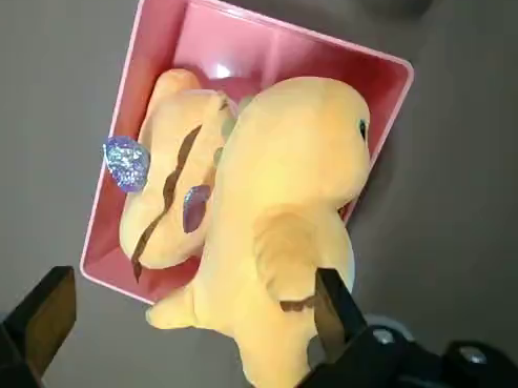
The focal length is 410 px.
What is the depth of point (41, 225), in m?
0.568
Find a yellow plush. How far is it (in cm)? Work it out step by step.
Pixel: (295, 154)
Endpoints: (232, 336), (348, 86)
Apparent size = sqrt((348 - 232)**2 + (336 - 86)**2) = 276 px
True size ~ 21.8 cm
Depth = focal length * true size / apparent size = 410 * 21.8 / 276 = 32.4 cm
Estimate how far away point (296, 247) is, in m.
0.280
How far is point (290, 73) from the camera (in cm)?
44.8
